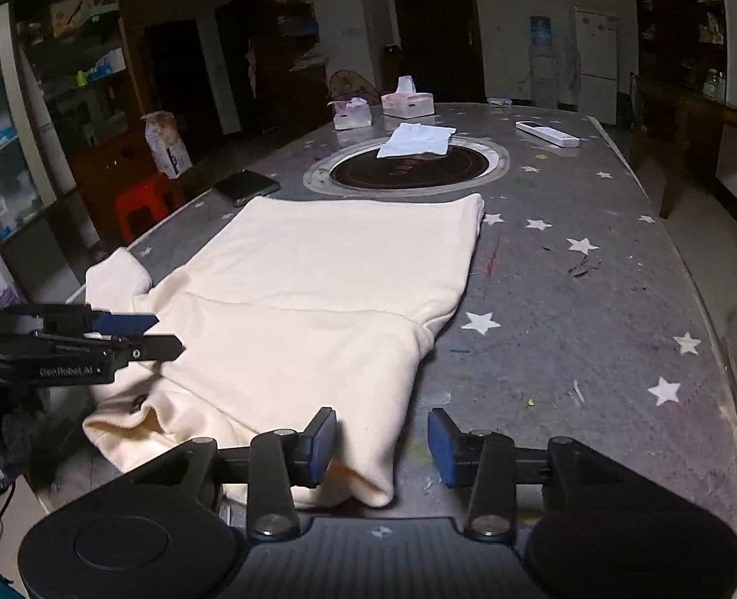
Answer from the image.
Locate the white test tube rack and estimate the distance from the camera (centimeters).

This image doesn't seem to have a white test tube rack in it.

